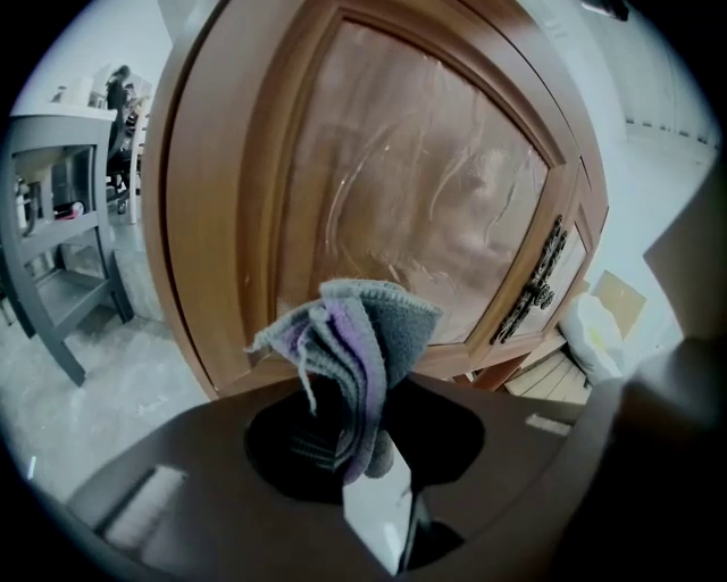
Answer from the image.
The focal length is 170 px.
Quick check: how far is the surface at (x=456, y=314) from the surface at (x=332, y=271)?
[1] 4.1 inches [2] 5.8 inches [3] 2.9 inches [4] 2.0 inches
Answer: 1
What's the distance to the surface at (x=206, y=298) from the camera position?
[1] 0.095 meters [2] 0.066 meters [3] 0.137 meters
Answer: 2
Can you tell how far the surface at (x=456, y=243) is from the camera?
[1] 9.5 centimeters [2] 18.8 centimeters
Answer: 1
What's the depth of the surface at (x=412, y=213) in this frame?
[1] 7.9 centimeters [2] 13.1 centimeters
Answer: 1
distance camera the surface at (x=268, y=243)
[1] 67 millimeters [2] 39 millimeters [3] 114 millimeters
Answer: 1
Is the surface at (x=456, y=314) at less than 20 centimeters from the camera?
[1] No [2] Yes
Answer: 2
